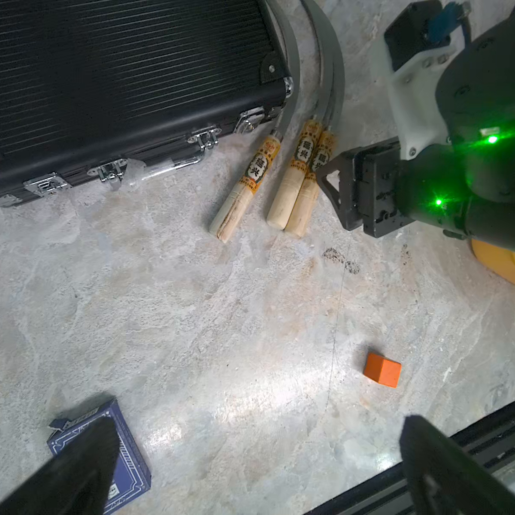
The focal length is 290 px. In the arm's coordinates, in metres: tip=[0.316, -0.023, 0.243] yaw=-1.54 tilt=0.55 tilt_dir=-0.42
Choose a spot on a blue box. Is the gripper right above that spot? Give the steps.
Blue box: pixel (129, 465)
Where the gripper would land: (203, 315)
Gap right in the image ≈ -0.073 m
Gap up in the image ≈ -0.133 m
Image right, in the arm's axes = (cos(yaw), sin(yaw)) = (cos(-1.54), sin(-1.54)) = (0.031, -1.000)
Image up, in the arm's axes = (-sin(yaw), cos(yaw)) = (1.000, 0.031)
Move = gap right × image right + gap up × image up = -0.073 × (0.031, -1.000) + (-0.133) × (1.000, 0.031) = (-0.135, 0.069) m
New position = tip + move = (0.316, -0.023) + (-0.135, 0.069) = (0.181, 0.046) m
Distance to move = √((-0.135)² + 0.069²) = 0.152 m
Lined up (within 0.02 m)? 0.152 ≥ 0.02, so no
